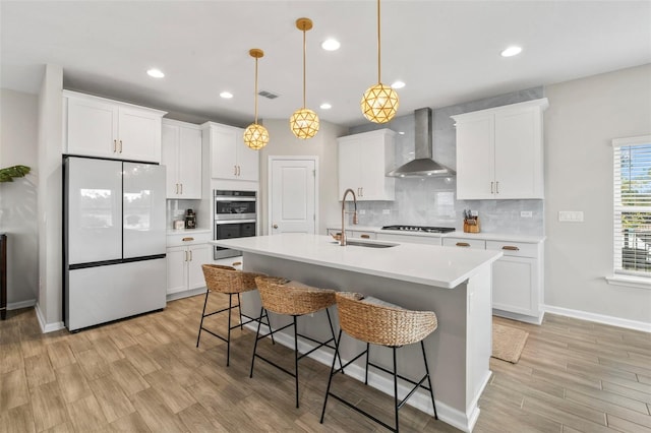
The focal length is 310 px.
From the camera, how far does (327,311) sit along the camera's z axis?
2451mm

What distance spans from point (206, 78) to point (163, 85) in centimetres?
64

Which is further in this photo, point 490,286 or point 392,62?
point 392,62

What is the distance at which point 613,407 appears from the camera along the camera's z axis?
2049mm

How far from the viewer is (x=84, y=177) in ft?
10.7

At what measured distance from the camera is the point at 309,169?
206 inches

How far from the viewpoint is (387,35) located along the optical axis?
2.65 meters

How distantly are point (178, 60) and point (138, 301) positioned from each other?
8.96 feet

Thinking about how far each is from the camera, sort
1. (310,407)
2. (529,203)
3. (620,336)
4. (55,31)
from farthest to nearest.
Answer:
1. (529,203)
2. (620,336)
3. (55,31)
4. (310,407)

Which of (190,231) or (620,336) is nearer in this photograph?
(620,336)

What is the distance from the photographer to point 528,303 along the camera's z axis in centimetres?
342

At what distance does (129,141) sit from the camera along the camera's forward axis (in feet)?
12.5

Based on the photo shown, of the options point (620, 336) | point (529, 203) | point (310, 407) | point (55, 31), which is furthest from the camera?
point (529, 203)

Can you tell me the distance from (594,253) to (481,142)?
177 cm

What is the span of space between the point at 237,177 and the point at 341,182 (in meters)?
1.78

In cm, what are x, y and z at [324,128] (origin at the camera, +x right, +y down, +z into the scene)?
(-1, -150, 530)

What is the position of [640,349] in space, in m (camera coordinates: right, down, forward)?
(2.86, 1.21, 2.83)

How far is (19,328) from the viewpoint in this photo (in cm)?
334

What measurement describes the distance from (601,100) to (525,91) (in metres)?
0.76

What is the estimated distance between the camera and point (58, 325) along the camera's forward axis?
3320mm

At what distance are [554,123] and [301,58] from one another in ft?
10.1

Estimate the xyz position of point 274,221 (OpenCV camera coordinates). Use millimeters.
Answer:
(-861, 77, 5211)
